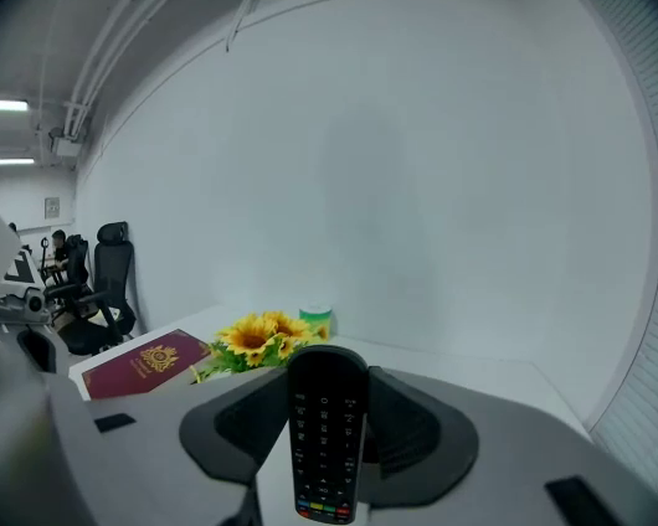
whats closer to the camera pixel 262,125 or the remote control at 329,447 -> remote control at 329,447
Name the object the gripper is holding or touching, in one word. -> Remote
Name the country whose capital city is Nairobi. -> Nairobi is the capital of Kenya.
Is the camera closer to pixel 419,365 than to pixel 342,309? (yes/no) -> yes
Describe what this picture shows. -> A black remote control is at the gripper in front of a white table with yellow artificial-looking sunflowers, a green-and-white container and a dark red folder with a gold emblem, with office chairs and a person in the background.
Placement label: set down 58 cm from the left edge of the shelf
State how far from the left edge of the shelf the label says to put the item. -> 58 cm
Guess how far pixel 472,266 is from the lens. Use centimeters. Roughly is fine. -> 42
Between pixel 483,386 and pixel 322,156, how much farther out is the latter (centimeters)? Roughly is fine. -> 19
